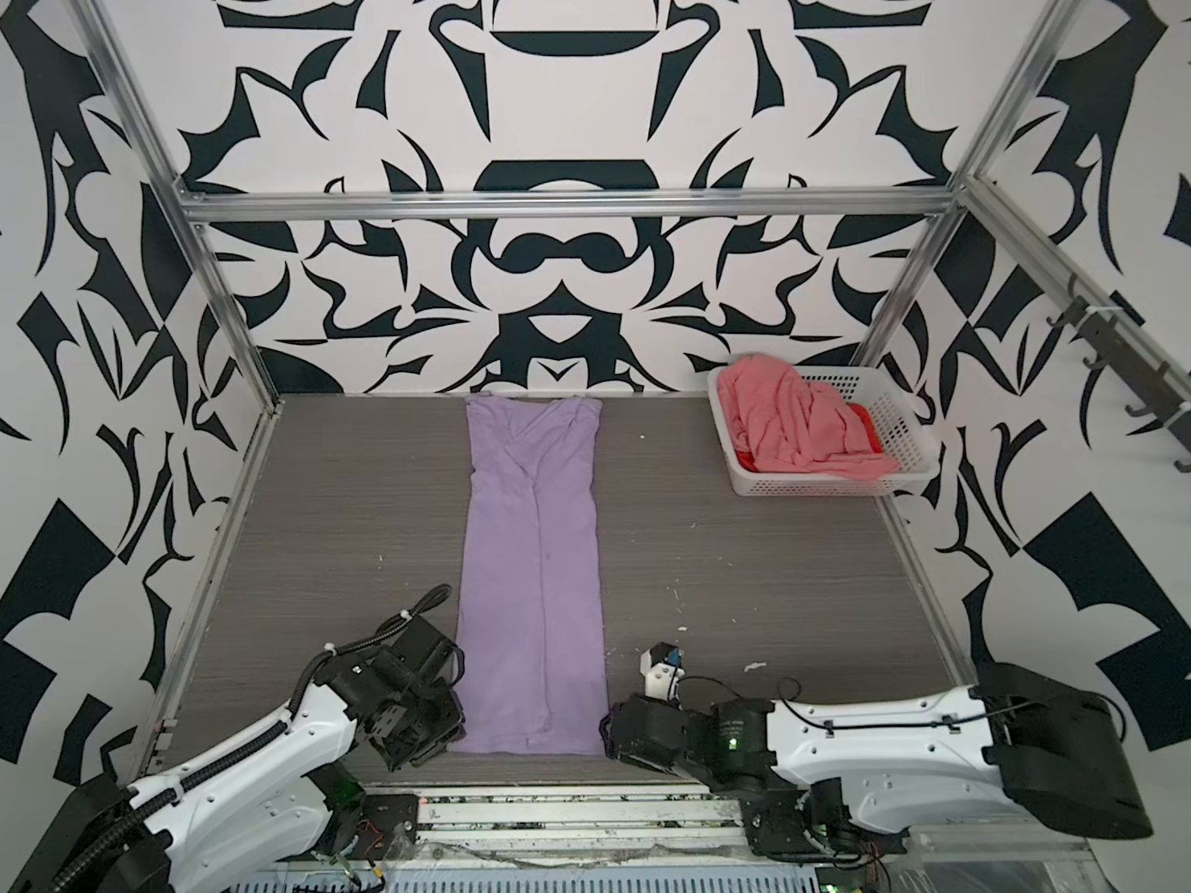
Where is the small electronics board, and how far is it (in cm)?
(843, 891), 71.9 cm
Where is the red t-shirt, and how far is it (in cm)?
(874, 437), 109.3 cm
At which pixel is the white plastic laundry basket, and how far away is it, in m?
(901, 436), 1.077 m
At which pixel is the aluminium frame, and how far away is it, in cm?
(945, 199), 94.6 cm
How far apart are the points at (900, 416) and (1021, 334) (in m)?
0.268
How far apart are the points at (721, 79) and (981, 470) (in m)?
0.687
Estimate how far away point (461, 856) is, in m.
0.734
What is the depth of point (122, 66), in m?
0.806
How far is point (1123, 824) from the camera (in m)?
0.426
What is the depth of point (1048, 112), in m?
0.798
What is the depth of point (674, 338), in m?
1.184
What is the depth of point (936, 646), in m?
0.913
